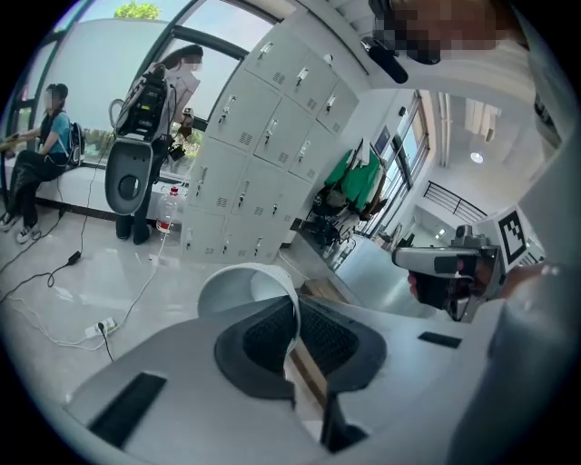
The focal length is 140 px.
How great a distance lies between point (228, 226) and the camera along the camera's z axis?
3.375 feet

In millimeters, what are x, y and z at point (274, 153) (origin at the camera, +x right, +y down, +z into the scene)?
(-129, -539, 893)

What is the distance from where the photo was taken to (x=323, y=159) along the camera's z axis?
3.630 ft

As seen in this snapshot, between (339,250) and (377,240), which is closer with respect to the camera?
(339,250)

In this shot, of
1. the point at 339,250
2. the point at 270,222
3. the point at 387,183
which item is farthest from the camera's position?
the point at 387,183

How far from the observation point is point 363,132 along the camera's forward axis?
5.443 feet

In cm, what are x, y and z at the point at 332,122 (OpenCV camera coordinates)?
(32.8, -88.7, 93.1)

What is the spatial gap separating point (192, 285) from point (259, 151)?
108.5 cm

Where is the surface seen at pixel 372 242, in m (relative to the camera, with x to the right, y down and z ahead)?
(2.869, 0.473, 4.504)

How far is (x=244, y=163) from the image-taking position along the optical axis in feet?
2.737

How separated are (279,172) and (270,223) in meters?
0.462

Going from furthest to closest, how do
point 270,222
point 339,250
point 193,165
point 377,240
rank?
1. point 377,240
2. point 339,250
3. point 270,222
4. point 193,165

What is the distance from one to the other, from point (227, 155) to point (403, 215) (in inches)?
258.54

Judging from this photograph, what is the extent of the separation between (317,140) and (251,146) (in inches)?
20.76

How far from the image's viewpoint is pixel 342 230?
83.44 inches

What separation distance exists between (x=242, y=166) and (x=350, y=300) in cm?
148.3

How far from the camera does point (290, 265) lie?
1693 millimetres

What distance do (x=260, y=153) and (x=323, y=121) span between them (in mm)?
577

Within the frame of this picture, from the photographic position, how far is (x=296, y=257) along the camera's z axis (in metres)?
1.864

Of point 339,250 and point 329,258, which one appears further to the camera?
point 339,250

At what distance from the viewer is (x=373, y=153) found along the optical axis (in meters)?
1.550

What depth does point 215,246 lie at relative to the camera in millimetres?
1062

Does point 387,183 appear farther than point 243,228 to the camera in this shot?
Yes
